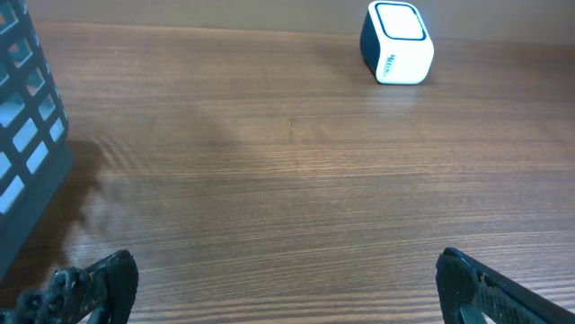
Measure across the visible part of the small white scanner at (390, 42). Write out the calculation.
True span: about 11.3 cm
Endpoints: (360, 42), (431, 42)
Span in pixels = 431 - 360 = 71 px
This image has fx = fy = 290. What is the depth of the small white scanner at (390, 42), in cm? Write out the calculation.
Depth = focal length * true span / span in pixels = 290 * 11.3 / 71 = 46.2 cm
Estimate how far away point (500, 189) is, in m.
0.324
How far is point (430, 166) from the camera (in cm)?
33.9
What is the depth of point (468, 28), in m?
0.625
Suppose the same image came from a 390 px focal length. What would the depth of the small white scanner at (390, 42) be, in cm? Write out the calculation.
Depth = focal length * true span / span in pixels = 390 * 11.3 / 71 = 62.1 cm
